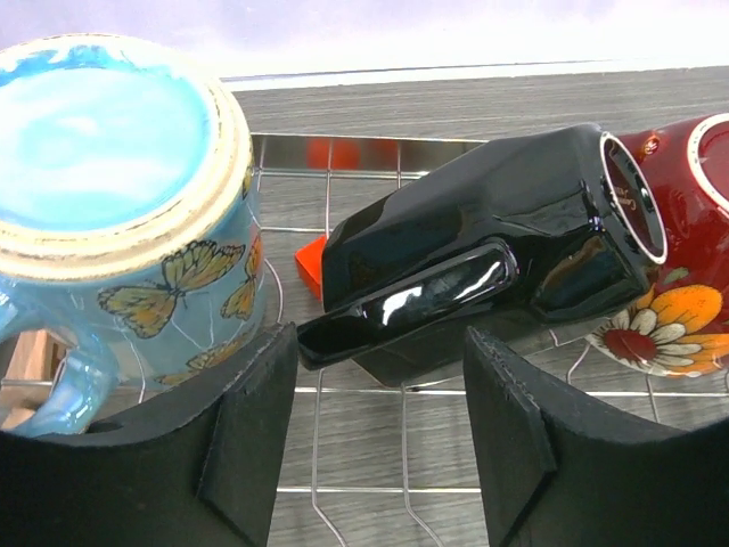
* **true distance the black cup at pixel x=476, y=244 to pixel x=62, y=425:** 6.5 inches
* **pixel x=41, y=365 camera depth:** 9.6 inches
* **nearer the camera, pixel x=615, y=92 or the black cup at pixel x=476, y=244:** The black cup at pixel x=476, y=244
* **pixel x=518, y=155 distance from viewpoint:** 6.1 inches
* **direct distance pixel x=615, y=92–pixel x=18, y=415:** 17.3 inches
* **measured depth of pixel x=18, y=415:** 9.8 inches
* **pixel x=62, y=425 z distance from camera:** 7.3 inches
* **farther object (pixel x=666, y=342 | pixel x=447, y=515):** Pixel x=447, y=515
